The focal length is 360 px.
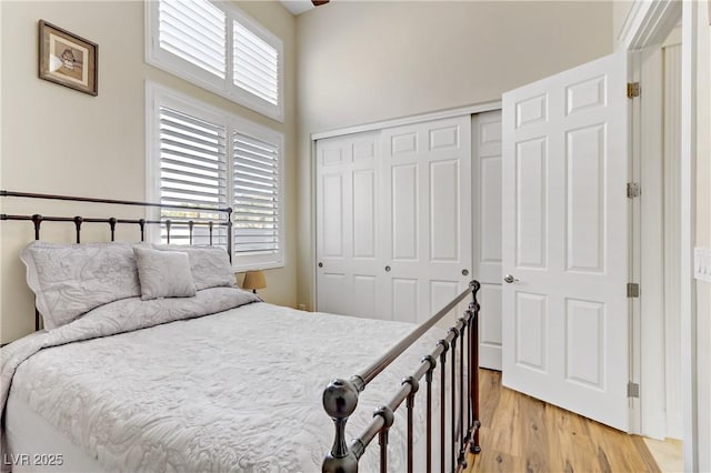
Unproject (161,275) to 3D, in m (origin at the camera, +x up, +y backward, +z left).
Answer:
(-0.23, -2.06, 1.11)

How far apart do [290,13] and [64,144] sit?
9.66 feet

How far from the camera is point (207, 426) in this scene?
2.96 feet

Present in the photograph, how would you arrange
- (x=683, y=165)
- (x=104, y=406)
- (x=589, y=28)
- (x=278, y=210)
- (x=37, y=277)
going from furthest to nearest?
(x=278, y=210)
(x=589, y=28)
(x=37, y=277)
(x=683, y=165)
(x=104, y=406)

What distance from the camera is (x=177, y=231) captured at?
9.24 ft

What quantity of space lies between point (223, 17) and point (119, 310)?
2.72m

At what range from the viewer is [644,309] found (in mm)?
2082

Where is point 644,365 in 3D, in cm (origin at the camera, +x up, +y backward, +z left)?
(-75, -209, -169)

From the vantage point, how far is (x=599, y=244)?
2240 millimetres

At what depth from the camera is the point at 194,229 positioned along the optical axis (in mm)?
2951

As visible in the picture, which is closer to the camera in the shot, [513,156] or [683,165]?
[683,165]

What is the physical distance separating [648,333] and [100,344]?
9.40 feet

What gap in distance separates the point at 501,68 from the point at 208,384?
3.18 m

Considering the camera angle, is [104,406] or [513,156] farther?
[513,156]

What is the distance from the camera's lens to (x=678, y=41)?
2.02m

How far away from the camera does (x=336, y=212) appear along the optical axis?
3.92 metres

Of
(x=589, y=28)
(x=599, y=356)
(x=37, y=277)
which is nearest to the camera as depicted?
(x=37, y=277)

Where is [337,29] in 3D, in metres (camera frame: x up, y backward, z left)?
(2.23, -3.86, 0.20)

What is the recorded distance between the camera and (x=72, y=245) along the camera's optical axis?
192 cm

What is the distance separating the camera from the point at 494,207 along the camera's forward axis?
3.11 m

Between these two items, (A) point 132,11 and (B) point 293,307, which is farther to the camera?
(B) point 293,307

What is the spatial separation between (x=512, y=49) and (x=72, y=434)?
11.9 feet

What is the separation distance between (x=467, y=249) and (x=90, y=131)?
2.93m
